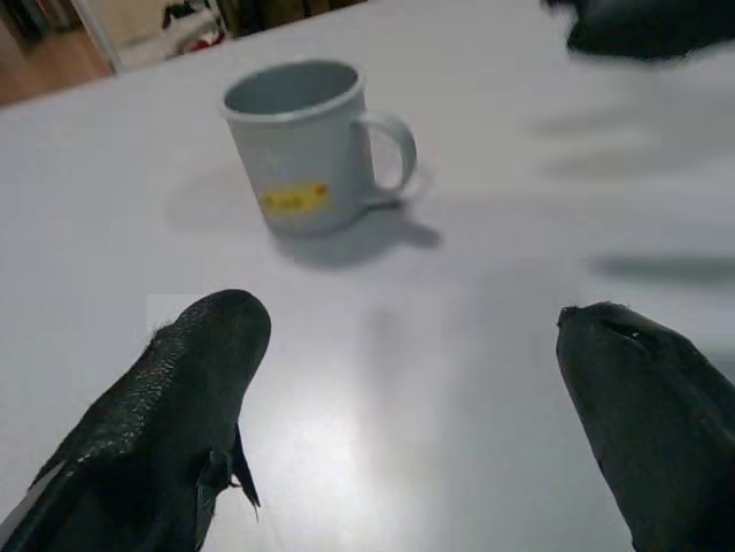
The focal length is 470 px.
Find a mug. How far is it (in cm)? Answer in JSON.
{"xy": [300, 121], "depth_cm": 23.7}
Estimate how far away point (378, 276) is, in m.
0.25
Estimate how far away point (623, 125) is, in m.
0.31
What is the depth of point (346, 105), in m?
0.24
